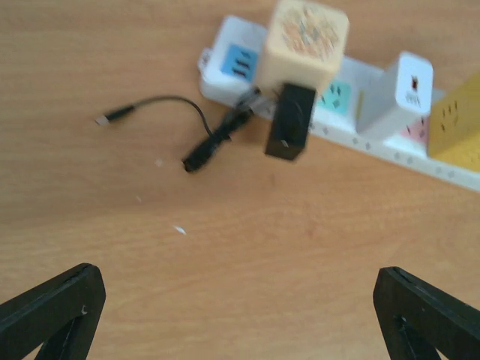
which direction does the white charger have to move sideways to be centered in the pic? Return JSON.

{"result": "left"}

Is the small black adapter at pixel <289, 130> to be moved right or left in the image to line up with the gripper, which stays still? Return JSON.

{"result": "left"}

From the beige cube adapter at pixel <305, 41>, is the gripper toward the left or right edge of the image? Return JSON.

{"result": "left"}

